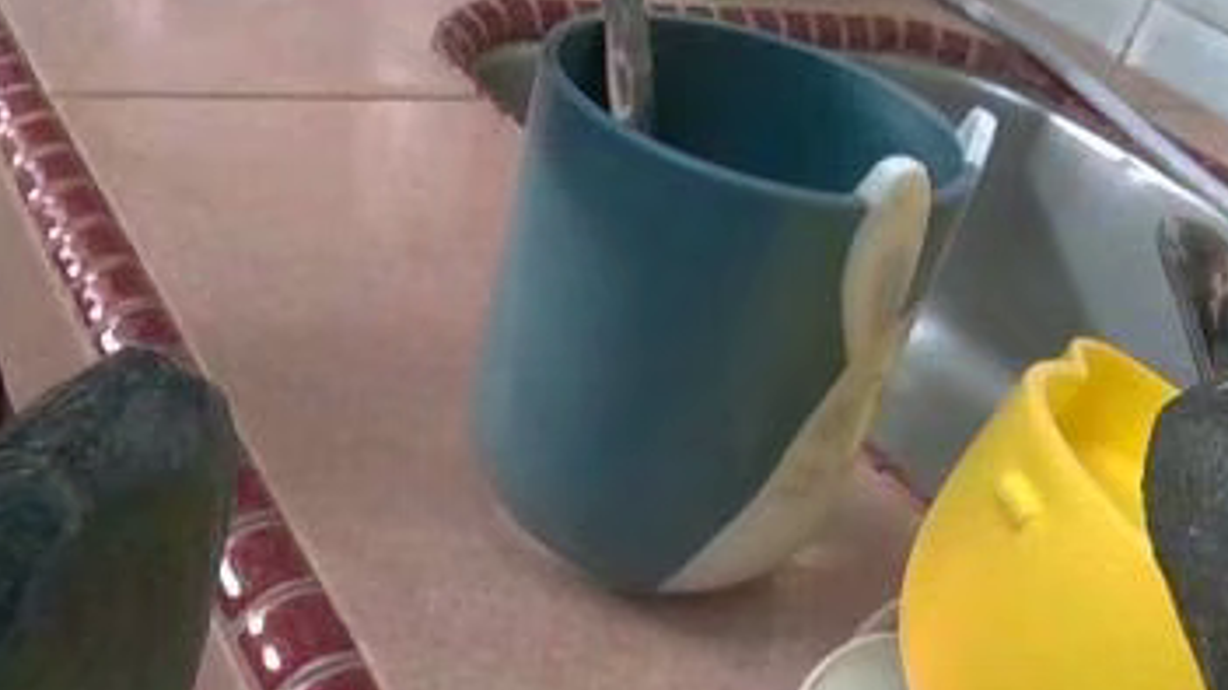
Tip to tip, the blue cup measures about 11.6 cm.
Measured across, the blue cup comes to 7.6 cm.
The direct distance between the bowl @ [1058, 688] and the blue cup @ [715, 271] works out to 9.3 cm.
